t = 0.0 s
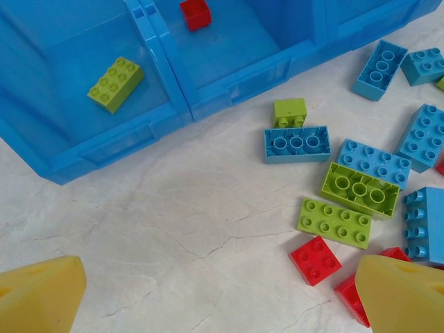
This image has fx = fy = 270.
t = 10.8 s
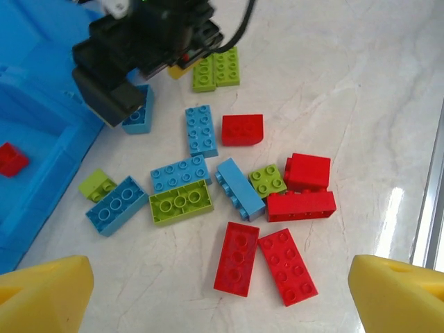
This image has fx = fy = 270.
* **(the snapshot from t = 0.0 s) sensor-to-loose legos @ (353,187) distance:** 25.6 centimeters
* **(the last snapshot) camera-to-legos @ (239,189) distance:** 27.5 centimeters
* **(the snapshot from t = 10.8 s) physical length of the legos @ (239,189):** 6.7 centimeters
